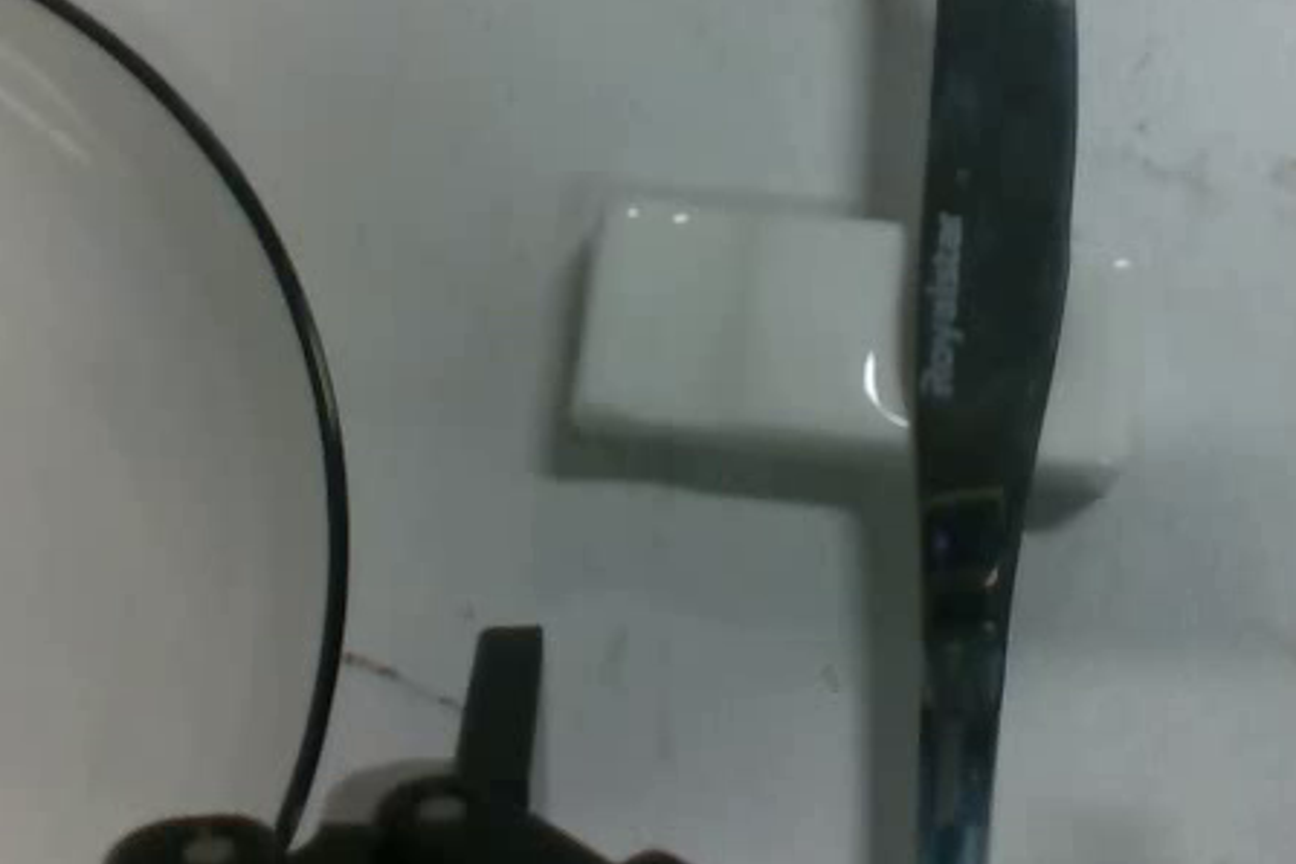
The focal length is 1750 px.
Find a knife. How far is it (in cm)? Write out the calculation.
Location: (998, 137)
Edge pixels: (918, 363), (1051, 373)
Size in pixels = √((1051 − 918)² + (373 − 363)²) = 133 px
Real size ≈ 1.6 cm
Depth = focal length × real size ÷ size in pixels = 1750 × 1.6 ÷ 133 = 21.1 cm
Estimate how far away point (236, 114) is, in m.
0.246
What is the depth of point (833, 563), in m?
0.230
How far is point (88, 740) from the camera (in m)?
0.227
